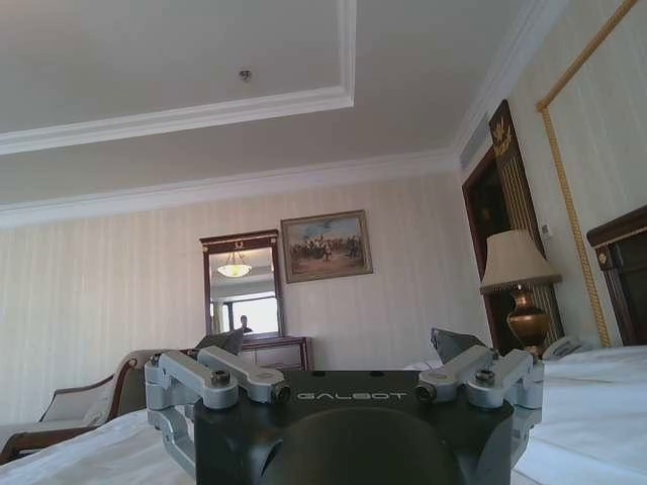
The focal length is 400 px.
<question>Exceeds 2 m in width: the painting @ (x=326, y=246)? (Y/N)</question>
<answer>N.</answer>
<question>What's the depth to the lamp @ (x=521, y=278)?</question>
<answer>Roughly 2.08 m.</answer>
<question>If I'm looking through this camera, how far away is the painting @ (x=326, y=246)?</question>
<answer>Roughly 3.67 m.</answer>
